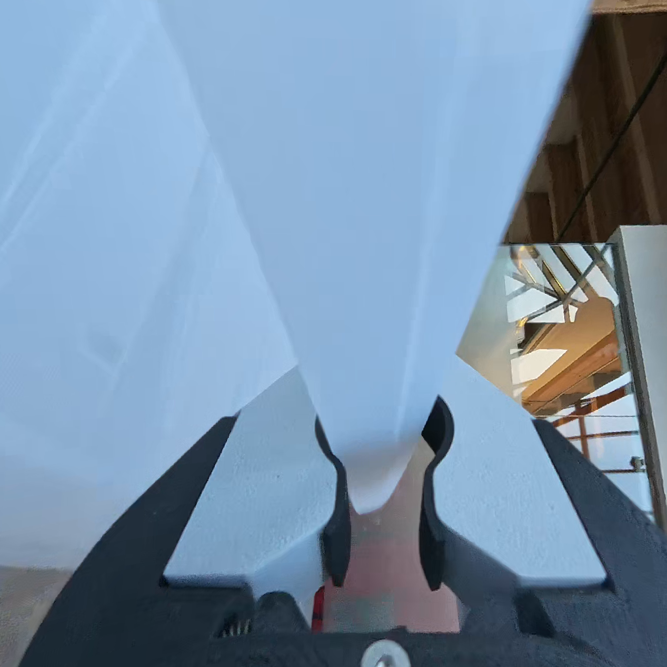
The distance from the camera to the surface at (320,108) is 0.043 m.
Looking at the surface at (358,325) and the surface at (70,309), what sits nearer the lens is the surface at (358,325).
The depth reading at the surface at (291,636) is 0.050 m.
